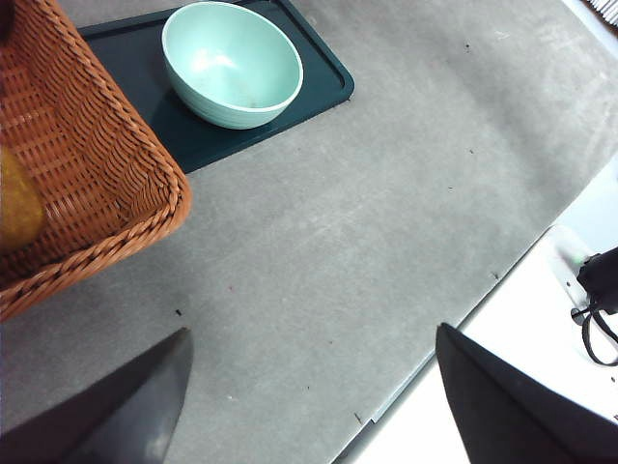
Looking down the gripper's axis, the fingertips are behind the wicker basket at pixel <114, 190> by 214 mm.
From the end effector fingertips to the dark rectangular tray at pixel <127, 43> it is 392 mm.
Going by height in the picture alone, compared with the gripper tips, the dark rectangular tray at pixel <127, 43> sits higher.
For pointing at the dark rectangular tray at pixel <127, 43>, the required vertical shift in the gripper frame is up.
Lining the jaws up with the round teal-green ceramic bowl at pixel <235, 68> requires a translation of 81 mm left and 71 mm up.
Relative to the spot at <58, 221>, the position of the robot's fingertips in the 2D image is lower.
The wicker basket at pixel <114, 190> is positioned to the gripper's left.
